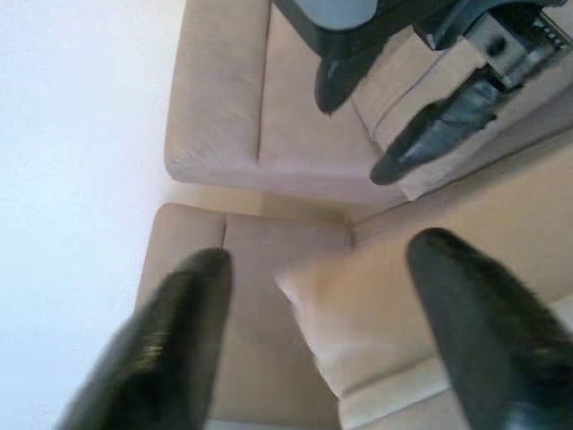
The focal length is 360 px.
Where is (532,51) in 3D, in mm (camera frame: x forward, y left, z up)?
(135, -94, 63)

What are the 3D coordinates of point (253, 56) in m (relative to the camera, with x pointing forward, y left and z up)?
(0.827, 0.074, 0.370)

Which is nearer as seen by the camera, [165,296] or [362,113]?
[165,296]

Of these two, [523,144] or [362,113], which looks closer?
[523,144]

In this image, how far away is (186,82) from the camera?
78.3 cm

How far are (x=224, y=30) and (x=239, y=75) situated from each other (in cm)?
12.9

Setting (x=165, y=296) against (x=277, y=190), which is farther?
(x=277, y=190)

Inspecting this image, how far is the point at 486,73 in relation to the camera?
5.59 inches

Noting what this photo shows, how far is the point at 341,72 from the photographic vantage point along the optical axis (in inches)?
6.19

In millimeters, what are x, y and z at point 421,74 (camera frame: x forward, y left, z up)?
(598, -228, 239)

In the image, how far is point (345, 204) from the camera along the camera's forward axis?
1051 millimetres

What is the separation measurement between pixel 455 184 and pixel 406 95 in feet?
0.715

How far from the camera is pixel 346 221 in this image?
1.057 meters

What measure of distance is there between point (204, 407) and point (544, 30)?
6.67 inches

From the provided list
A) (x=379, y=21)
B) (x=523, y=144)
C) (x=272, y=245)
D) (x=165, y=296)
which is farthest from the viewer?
(x=272, y=245)

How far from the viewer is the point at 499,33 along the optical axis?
0.450 ft

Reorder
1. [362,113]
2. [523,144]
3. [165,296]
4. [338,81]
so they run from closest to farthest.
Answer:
[165,296]
[338,81]
[523,144]
[362,113]

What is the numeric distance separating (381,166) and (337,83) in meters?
0.059

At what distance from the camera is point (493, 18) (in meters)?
0.136

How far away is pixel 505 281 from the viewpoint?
0.233 ft

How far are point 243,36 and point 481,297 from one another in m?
0.897

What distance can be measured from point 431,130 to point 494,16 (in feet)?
0.168

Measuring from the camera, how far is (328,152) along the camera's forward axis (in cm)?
74.5
